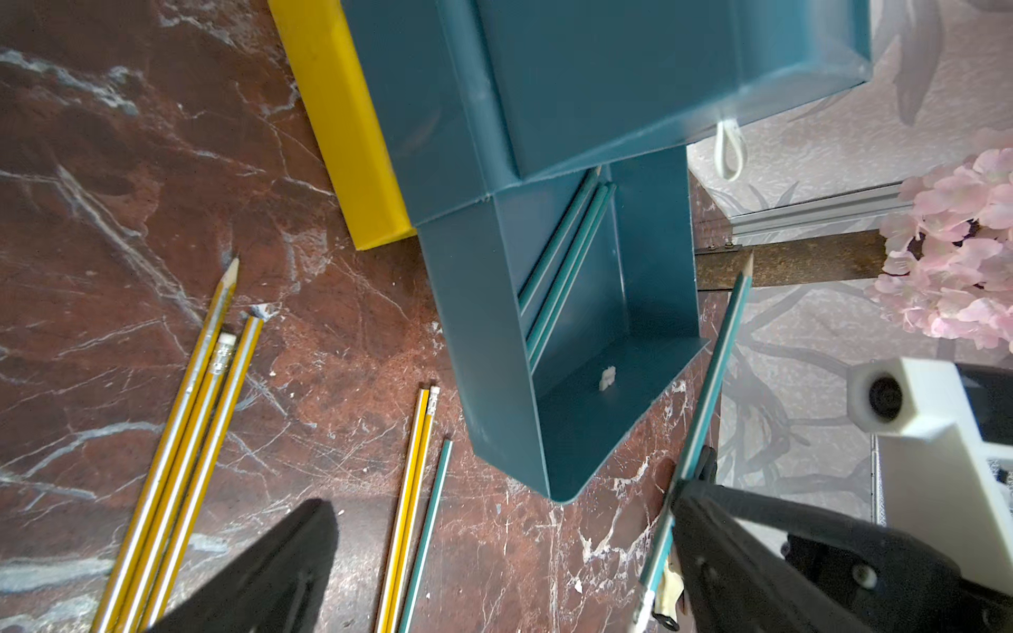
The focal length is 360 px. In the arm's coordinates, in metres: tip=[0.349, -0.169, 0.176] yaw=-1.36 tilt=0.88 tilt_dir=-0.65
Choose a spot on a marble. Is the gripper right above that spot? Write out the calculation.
Marble: pixel (163, 172)
Spot straight below the gripper: (322, 417)
Gap right in the image ≈ -0.074 m
Gap up in the image ≈ 0.120 m
Image right, in the arm's axes = (cos(yaw), sin(yaw)) = (cos(-1.36), sin(-1.36)) = (0.209, -0.978)
Image up, in the arm's axes = (-sin(yaw), cos(yaw)) = (0.978, 0.209)
Move = gap right * image right + gap up * image up = -0.074 * (0.209, -0.978) + 0.120 * (0.978, 0.209) = (0.102, 0.097) m
New position = tip + move = (0.349, -0.169) + (0.102, 0.097) = (0.451, -0.072) m
Length of the move = sqrt(0.102^2 + 0.097^2) = 0.141 m
Lined up (within 0.02 m)? 0.141 >= 0.02, so no
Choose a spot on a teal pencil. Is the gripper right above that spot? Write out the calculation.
Teal pencil: pixel (698, 431)
Spot straight below the gripper: (322, 417)
Gap right in the image ≈ 0.115 m
Gap up in the image ≈ 0.003 m
Image right, in the arm's axes = (cos(yaw), sin(yaw)) = (cos(-1.36), sin(-1.36)) = (0.209, -0.978)
Image up, in the arm's axes = (-sin(yaw), cos(yaw)) = (0.978, 0.209)
Move = gap right * image right + gap up * image up = 0.115 * (0.209, -0.978) + 0.003 * (0.978, 0.209) = (0.027, -0.112) m
New position = tip + move = (0.349, -0.169) + (0.027, -0.112) = (0.376, -0.281) m
Length of the move = sqrt(0.027^2 + (-0.112)^2) = 0.115 m
Lined up (within 0.02 m)? 0.115 >= 0.02, so no
